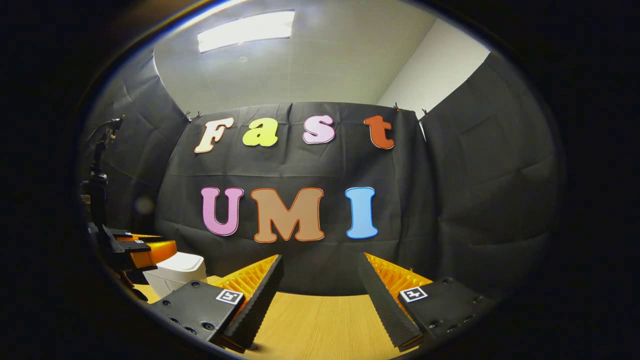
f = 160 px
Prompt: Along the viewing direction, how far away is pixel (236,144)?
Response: Pixel (236,144) sits about 36.8 inches away.

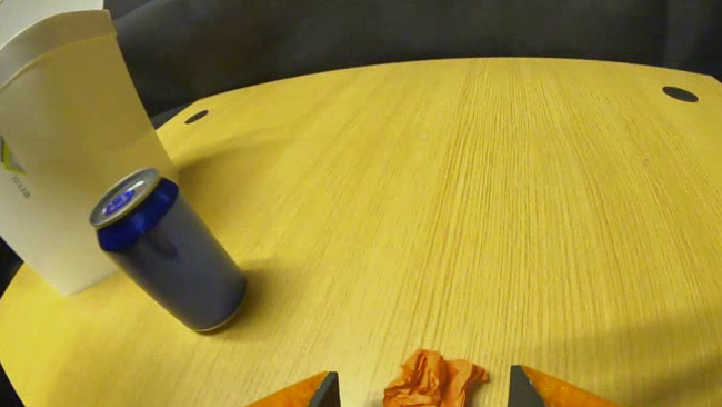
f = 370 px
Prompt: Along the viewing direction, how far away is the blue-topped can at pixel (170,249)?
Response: The blue-topped can at pixel (170,249) sits about 7.2 inches away.

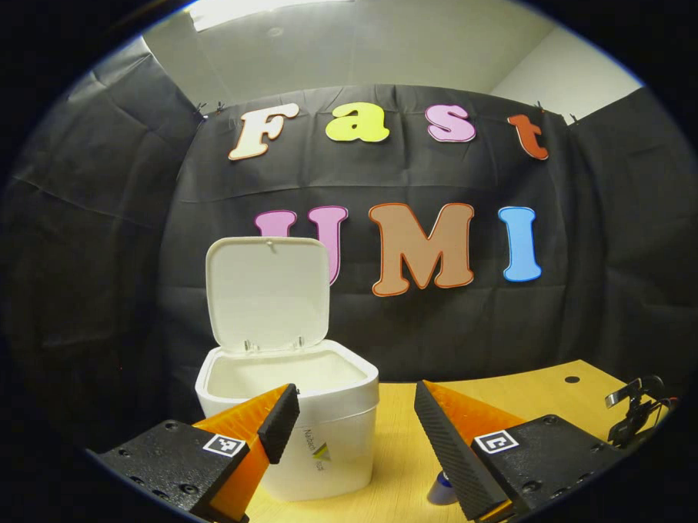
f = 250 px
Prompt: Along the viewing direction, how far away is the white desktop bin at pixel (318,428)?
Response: The white desktop bin at pixel (318,428) sits about 7.9 inches away.

